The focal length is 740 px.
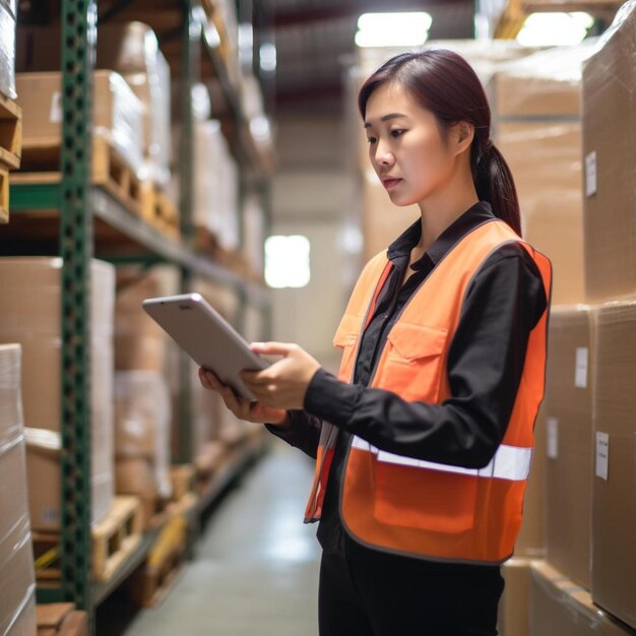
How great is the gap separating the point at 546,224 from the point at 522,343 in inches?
69.8

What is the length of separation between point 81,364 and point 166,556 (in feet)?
5.61

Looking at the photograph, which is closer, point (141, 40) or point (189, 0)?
point (141, 40)

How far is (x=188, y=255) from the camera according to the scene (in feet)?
15.8

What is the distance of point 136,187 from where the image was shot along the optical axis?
367 cm

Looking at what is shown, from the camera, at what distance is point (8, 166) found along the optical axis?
2.12 meters

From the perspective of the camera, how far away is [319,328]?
41.5 ft

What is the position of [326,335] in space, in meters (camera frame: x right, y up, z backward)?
(0.15, -0.30, -12.60)

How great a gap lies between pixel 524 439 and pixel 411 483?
0.24m

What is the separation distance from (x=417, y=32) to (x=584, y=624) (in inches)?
289

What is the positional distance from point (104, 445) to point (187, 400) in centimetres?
177

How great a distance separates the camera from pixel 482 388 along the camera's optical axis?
130 centimetres

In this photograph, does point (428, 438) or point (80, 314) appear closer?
point (428, 438)

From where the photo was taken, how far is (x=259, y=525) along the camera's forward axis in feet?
18.7

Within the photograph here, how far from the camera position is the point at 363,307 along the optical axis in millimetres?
1688

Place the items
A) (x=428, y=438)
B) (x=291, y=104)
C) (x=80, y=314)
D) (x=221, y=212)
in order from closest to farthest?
(x=428, y=438) < (x=80, y=314) < (x=221, y=212) < (x=291, y=104)

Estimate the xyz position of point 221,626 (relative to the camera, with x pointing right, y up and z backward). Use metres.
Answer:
(-0.46, -1.49, -3.57)

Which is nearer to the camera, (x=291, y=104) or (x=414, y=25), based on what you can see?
(x=414, y=25)

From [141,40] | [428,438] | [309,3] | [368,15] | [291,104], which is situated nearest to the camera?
[428,438]

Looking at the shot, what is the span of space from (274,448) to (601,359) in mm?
8817

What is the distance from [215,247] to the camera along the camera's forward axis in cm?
584

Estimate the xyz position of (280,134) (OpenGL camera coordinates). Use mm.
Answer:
(-644, 3184, -12812)

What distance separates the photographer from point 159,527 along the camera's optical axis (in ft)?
13.2
